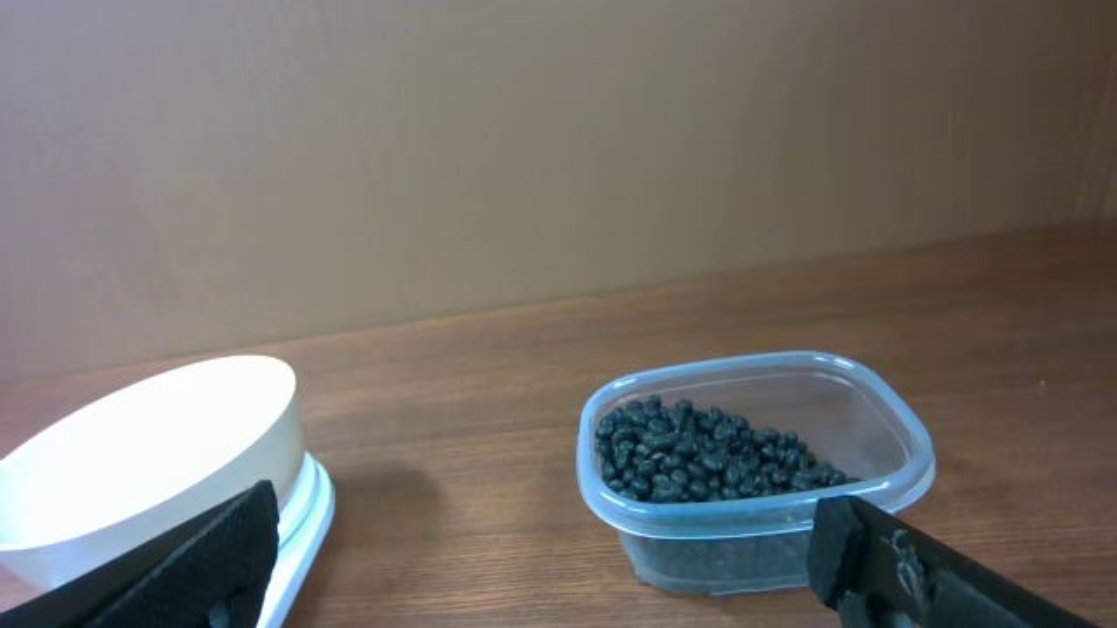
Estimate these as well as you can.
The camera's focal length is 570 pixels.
camera range to the bowl located at (716, 548) (centimetres): 24.8
the bowl located at (716, 548)_width (centimetres): 15.1
